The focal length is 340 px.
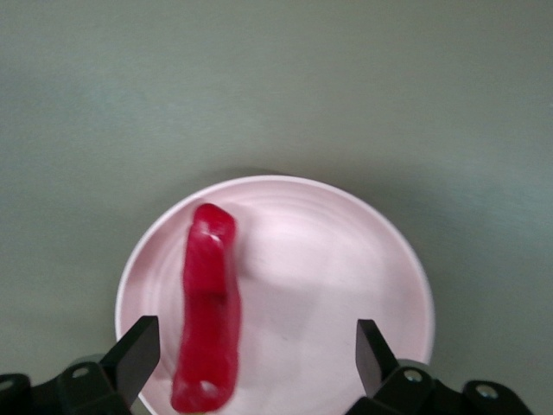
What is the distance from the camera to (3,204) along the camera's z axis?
227mm

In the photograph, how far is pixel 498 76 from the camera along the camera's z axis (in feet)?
0.691

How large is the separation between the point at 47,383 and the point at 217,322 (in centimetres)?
9.3

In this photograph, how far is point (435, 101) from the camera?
0.213 metres

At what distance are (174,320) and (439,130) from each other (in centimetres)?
21.6

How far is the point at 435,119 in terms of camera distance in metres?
0.215

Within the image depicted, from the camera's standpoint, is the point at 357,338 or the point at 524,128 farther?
the point at 524,128

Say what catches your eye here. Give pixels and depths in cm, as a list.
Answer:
- round pale pink plate [346, 259]: 22.3 cm
- shiny red chili pepper [209, 307]: 19.0 cm

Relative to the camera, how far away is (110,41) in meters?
0.210

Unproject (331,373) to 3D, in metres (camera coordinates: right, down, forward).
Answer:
(0.037, 0.116, 0.237)

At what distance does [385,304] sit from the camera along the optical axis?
8.83 inches

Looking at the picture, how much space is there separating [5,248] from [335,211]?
0.753 ft

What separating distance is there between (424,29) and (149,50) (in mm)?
173

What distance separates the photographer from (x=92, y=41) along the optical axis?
210mm

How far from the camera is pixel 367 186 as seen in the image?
22.1 cm

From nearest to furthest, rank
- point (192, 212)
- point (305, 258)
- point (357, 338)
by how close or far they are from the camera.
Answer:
1. point (357, 338)
2. point (192, 212)
3. point (305, 258)

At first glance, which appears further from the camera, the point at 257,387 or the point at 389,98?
the point at 257,387

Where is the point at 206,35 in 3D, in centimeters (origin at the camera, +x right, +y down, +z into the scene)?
(-4.6, -11.0, 20.9)
